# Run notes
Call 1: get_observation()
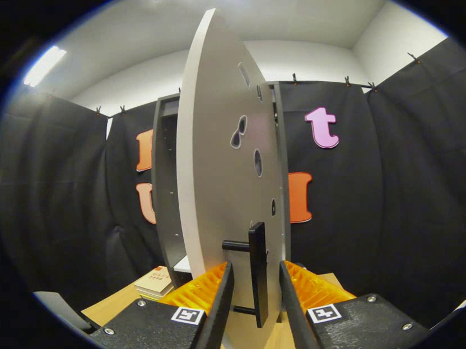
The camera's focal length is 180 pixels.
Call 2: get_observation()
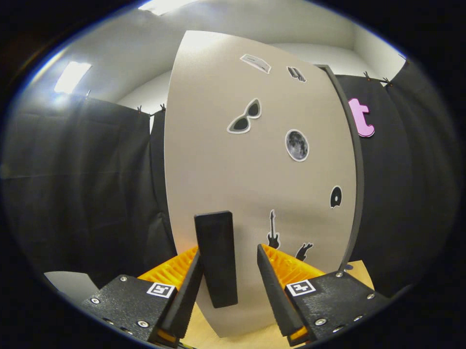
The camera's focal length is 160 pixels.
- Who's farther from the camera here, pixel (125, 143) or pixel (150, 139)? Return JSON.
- {"estimate": "pixel (150, 139)"}
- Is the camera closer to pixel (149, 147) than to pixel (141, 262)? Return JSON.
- {"estimate": false}
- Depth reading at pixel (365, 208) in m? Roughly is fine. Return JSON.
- {"estimate_m": 0.62}
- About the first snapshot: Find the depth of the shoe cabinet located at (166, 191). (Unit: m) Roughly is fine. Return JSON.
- {"estimate_m": 0.54}
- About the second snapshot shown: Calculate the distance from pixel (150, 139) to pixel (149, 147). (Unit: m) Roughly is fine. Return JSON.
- {"estimate_m": 0.09}
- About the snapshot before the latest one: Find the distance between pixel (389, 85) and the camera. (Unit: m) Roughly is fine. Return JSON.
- {"estimate_m": 0.65}
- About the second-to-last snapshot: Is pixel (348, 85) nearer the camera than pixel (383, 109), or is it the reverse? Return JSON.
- {"estimate": "pixel (383, 109)"}
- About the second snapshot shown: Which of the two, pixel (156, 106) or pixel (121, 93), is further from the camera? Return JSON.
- {"estimate": "pixel (121, 93)"}
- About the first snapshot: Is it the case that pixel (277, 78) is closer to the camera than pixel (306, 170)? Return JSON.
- {"estimate": false}
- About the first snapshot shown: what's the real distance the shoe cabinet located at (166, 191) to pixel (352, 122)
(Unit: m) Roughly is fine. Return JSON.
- {"estimate_m": 1.03}
